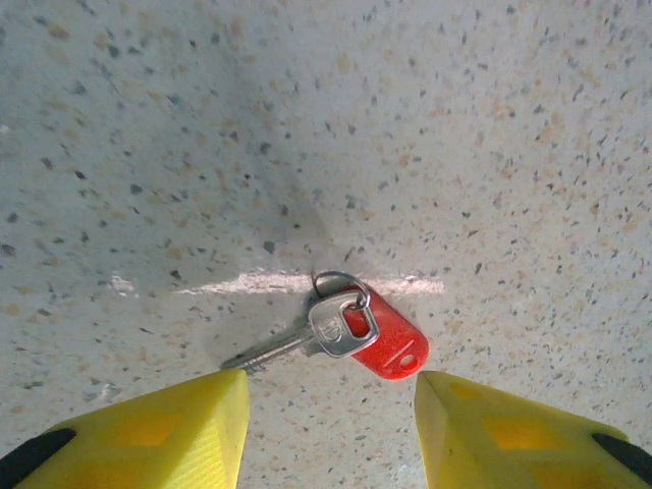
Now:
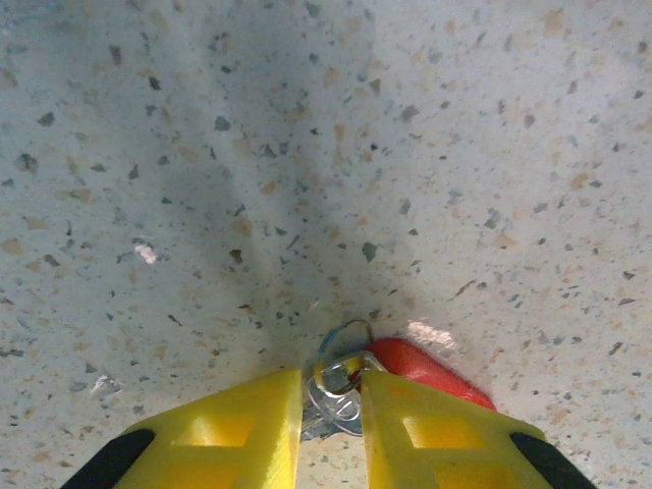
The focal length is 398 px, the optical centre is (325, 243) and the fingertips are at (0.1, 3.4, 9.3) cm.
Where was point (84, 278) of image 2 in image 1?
[71, 318]
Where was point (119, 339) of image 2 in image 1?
[110, 355]
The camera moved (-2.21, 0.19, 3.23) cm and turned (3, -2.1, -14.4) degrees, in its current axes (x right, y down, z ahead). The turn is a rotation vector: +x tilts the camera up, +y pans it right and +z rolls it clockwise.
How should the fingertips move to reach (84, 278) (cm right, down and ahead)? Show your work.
Same point in image 1: (71, 318)
Lens distortion: small
Without the rotation = (71, 318) rotated by (-3, 2.1, 14.4) degrees = (76, 275)
Disparity in x = 76 - 84 = -8 px, too small to triangulate
Estimated depth ≈ 8.1 cm
Right of the camera = (x - centre x) · depth / focal length = (84 - 325) · 8.1 / 398 = -4.9 cm
Down from the camera = (y - centre y) · depth / focal length = (278 - 243) · 8.1 / 398 = 0.7 cm
Offset = (right, down, depth) - fingertips = (-4.9, 0.7, 8.1) - (0.1, 3.4, 9.3) = (-5.0, -2.7, -1.2) cm
Would the fingertips close on that exact spot? no
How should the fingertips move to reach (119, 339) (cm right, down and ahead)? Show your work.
Same point in image 1: (110, 355)
Lens distortion: small
Without the rotation = (110, 355) rotated by (-3, 2.1, 14.4) degrees = (103, 320)
Disparity in y = 320 - 339 = -19 px
Pixels from centre = 320 - 243 = 77 px
Depth = (focal length · move down - pixels from centre · move ahead) / disparity = (398 · 0.19 - 77 · 3.23) / (-19) = (75.62 - 248.71) / (-19) = -173.09 / (-19) = 9.1 cm
Right of the camera = (x - centre x) · depth / focal length = (119 - 325) · 9.1 / 398 = -4.7 cm
Down from the camera = (y - centre y) · depth / focal length = (339 - 243) · 9.1 / 398 = 2.2 cm
Offset = (right, down, depth) - fingertips = (-4.7, 2.2, 9.1) - (0.1, 3.4, 9.3) = (-4.8, -1.2, -0.2) cm
Would the fingertips close on that exact spot? maybe
